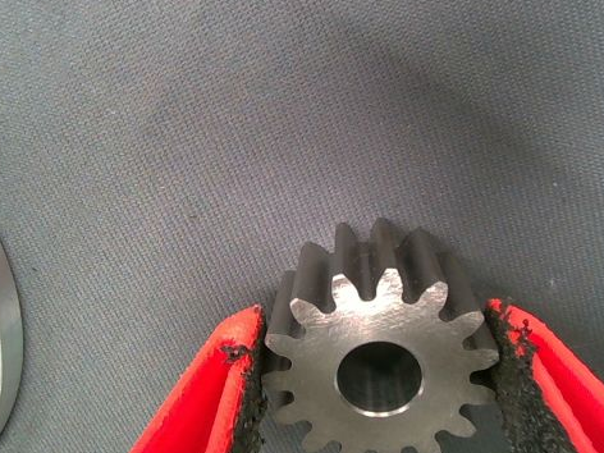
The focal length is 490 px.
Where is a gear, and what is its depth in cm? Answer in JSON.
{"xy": [383, 361], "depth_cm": 9.2}
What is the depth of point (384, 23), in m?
0.089
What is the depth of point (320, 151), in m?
0.097
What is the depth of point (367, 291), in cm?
8.1
